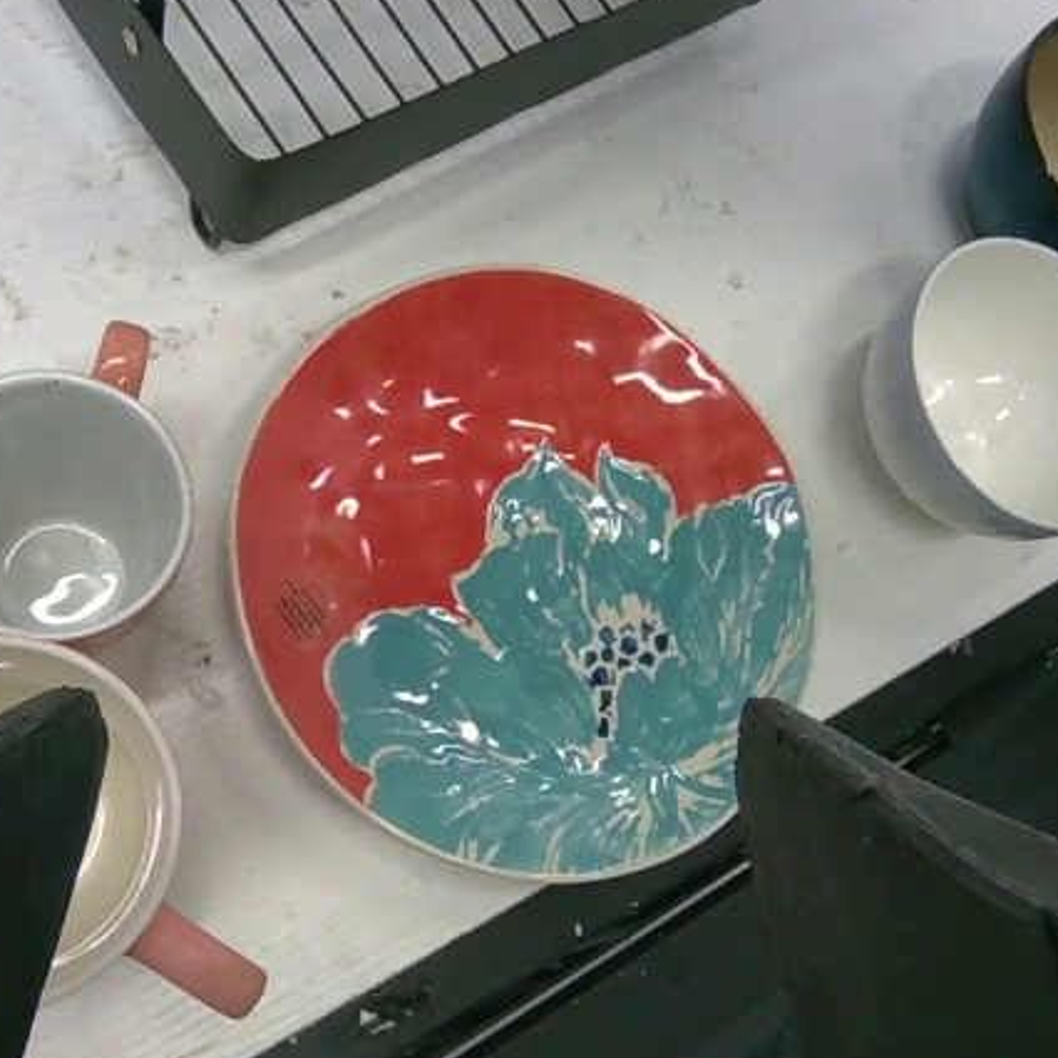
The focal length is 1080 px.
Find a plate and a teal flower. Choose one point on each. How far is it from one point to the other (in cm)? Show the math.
Plate: pixel (522, 540), depth ≈ 38.4 cm
Teal flower: pixel (535, 709), depth ≈ 37.2 cm
Difference across the image ≈ 5.9 cm
Depth difference = 38.4 - 37.2 = 1.2 cm
Distance = √(difference across the image² + depth difference²) = √(5.9² + 1.2²) = 6.0 cm
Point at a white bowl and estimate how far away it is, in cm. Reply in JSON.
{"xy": [1004, 386], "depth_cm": 44.7}
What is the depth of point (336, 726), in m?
0.339
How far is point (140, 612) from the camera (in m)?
0.265
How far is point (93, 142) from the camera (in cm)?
37.6
